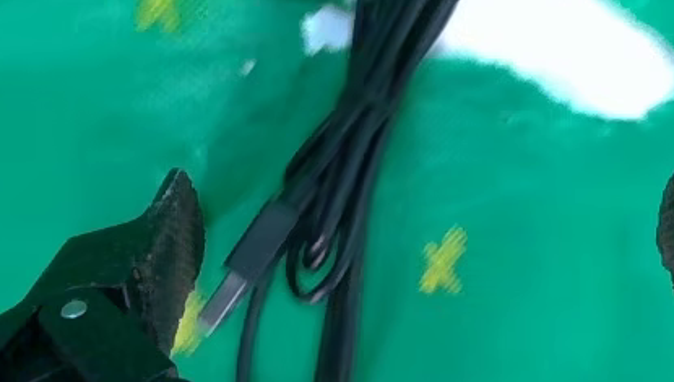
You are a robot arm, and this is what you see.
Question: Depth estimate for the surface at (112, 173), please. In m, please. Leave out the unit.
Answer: 0.176

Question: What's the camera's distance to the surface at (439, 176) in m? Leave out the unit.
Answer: 0.186

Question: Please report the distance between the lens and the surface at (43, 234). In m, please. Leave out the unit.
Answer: 0.175

